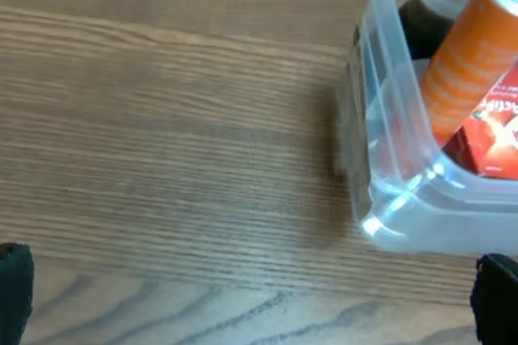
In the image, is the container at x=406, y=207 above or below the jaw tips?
above
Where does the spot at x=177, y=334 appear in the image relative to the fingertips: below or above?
below
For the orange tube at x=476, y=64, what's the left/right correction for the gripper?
right by 8.6 cm
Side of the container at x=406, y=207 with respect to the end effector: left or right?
right
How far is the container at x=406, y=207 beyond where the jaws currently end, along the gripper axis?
approx. 9.4 cm
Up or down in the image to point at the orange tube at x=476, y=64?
up
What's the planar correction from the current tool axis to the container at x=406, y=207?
right by 6.9 cm, down by 5.8 cm
